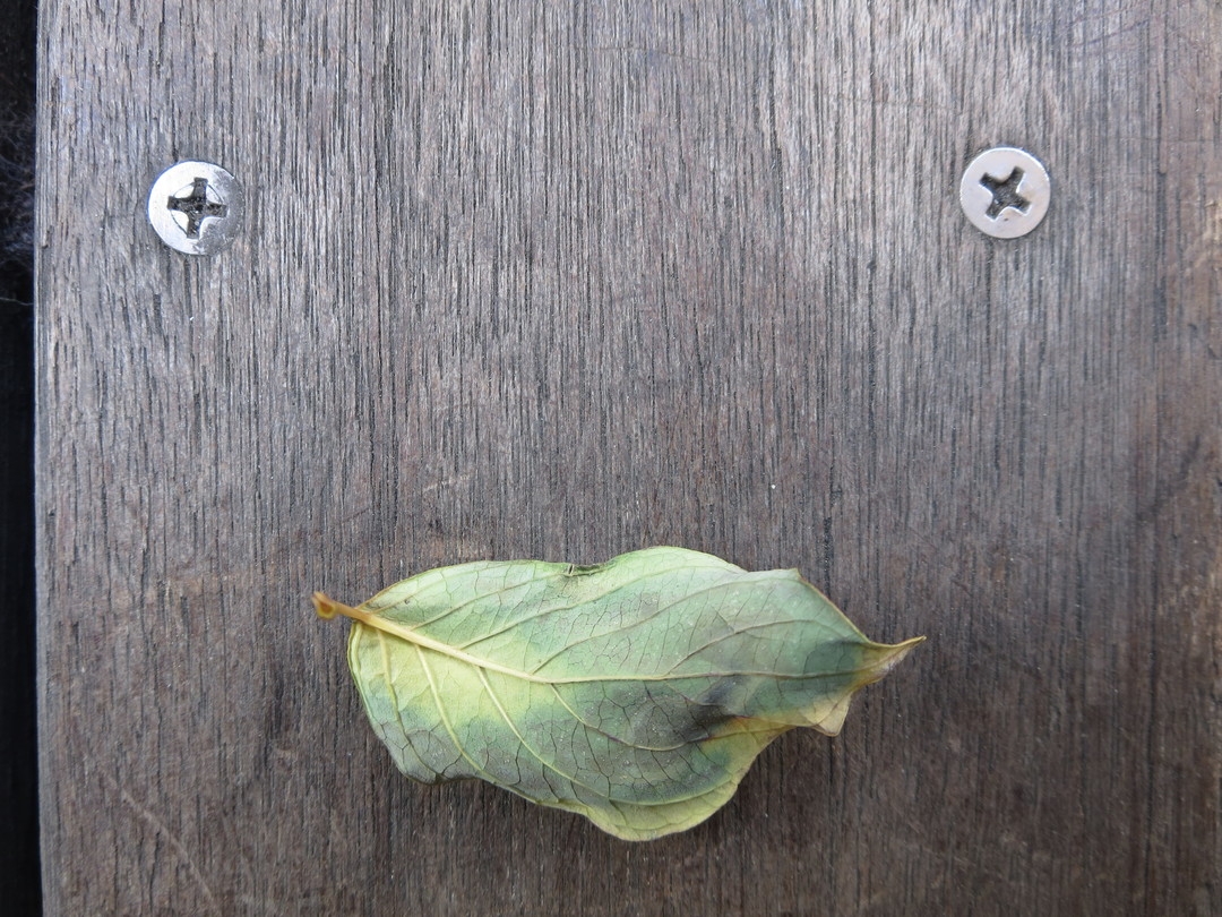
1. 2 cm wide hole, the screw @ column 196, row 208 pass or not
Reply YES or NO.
YES.
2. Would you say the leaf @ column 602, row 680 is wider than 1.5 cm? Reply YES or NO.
YES.
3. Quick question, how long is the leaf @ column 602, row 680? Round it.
6 cm.
